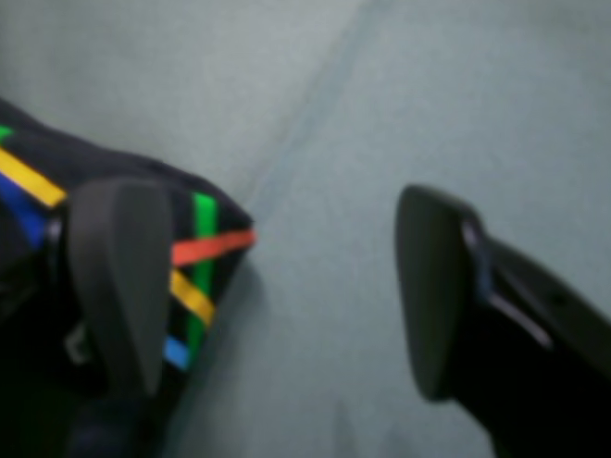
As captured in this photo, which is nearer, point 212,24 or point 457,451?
point 457,451

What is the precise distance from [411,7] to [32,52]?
15.7 cm

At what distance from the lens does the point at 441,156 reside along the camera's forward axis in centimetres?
19.7

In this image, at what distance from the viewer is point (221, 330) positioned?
0.583ft

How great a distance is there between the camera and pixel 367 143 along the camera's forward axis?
0.651 feet

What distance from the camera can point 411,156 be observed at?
197 mm

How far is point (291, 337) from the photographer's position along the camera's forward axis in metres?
0.177

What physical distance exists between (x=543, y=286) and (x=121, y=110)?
0.572 ft

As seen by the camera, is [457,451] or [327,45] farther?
[327,45]

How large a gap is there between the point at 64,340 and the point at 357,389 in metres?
0.115

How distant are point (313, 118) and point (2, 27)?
0.137 meters

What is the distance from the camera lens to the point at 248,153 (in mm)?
197

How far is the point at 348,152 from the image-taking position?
0.648ft

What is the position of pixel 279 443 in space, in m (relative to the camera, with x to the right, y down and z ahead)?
(-0.009, 0.073, 0.167)

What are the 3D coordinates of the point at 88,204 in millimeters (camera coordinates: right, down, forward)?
(-34, -4, 79)

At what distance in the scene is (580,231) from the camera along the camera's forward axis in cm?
19.0

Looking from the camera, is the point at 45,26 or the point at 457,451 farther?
the point at 45,26

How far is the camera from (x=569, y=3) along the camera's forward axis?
21.8 centimetres

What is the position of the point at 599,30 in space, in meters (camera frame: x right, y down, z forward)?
(0.118, -0.080, 0.215)

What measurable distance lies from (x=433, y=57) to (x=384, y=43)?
0.020 metres

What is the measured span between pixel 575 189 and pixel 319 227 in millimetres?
96
